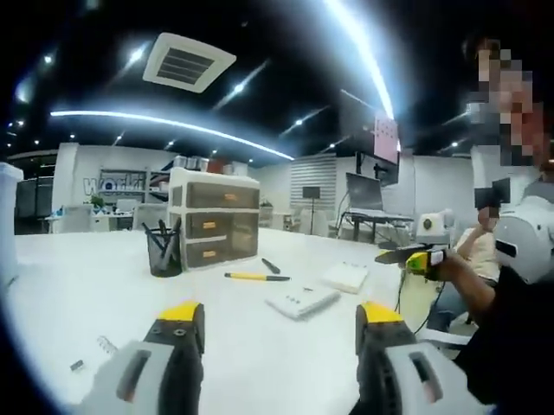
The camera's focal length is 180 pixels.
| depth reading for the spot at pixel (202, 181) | 0.38 metres |
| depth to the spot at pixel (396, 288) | 0.31 metres |
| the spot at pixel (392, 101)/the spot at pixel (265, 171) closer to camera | the spot at pixel (392, 101) |
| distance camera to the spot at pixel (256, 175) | 6.25 metres |
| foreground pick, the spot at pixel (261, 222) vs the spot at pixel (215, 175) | the spot at pixel (215, 175) |
